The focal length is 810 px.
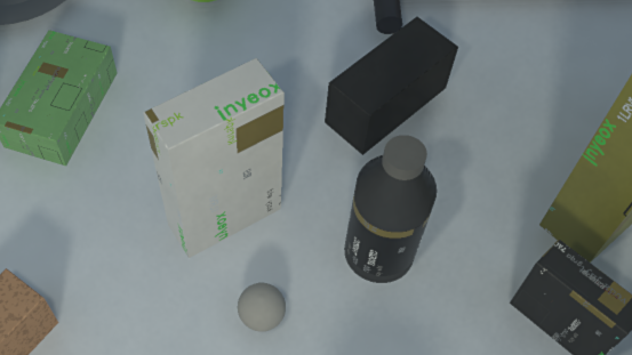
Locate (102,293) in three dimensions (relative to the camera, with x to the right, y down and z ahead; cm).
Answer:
(-18.3, 10.0, 67.7)

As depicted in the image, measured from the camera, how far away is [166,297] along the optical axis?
679mm

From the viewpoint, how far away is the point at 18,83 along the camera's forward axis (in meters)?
0.737

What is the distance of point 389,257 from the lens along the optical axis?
654 millimetres

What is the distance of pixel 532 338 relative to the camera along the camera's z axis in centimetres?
67.9

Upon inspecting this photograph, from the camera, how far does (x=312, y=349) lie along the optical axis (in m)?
0.662

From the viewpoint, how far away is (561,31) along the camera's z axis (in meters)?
0.857

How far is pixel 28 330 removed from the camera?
0.621m

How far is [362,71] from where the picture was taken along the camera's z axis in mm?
737

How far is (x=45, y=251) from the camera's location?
0.695 metres

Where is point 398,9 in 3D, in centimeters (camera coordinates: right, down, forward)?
(8.2, -17.0, 83.1)
